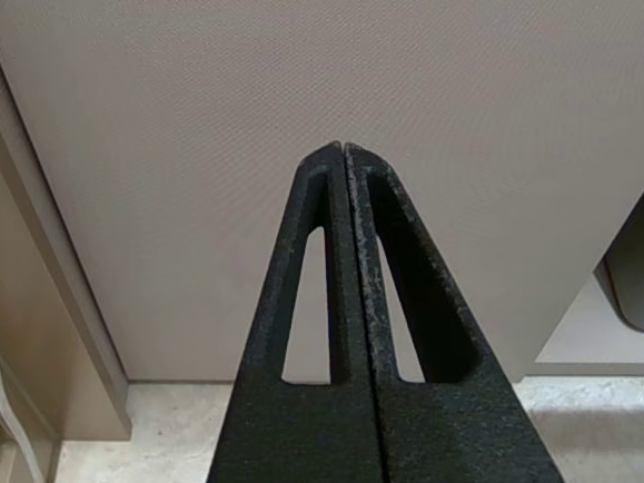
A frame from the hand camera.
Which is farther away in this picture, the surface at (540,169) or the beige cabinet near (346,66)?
That's the surface at (540,169).
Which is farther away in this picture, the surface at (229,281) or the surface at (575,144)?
That's the surface at (229,281).
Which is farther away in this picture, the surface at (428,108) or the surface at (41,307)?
That's the surface at (41,307).
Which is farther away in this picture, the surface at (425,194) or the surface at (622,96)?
That's the surface at (425,194).
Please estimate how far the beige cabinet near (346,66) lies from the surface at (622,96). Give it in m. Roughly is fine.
Estimated: 0.16 m.
